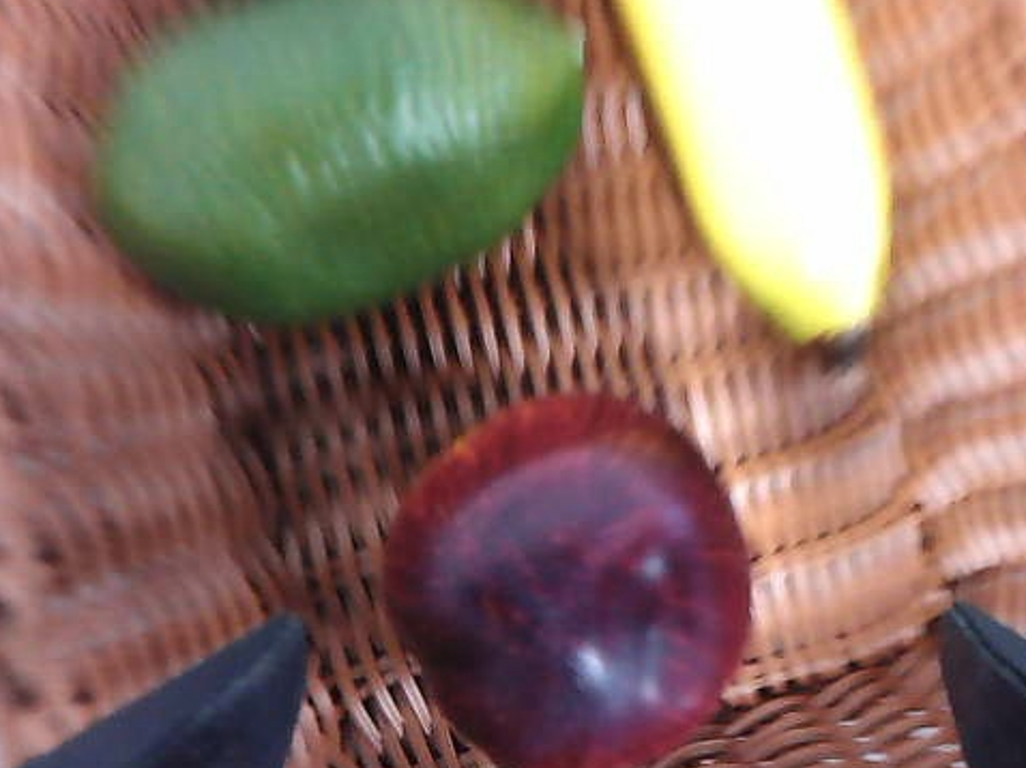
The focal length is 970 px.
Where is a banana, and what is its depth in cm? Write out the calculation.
Location: (752, 101)
Opposite edges: (662, 129), (861, 62)
Apparent size = sqrt((861 - 662)^2 + (129 - 62)^2) = 210 px
Real size ≈ 4.0 cm
Distance from the camera = focal length * real size / apparent size = 970 * 4.0 / 210 = 18.5 cm
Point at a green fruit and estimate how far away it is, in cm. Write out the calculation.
Location: (338, 131)
Opposite edges: (118, 246), (568, 21)
Apparent size = sqrt((568 - 118)^2 + (246 - 21)^2) = 503 px
Real size ≈ 8.8 cm
Distance from the camera = focal length * real size / apparent size = 970 * 8.8 / 503 = 17.0 cm
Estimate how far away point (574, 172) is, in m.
0.212
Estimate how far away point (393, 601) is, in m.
0.154
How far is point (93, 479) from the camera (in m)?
0.156
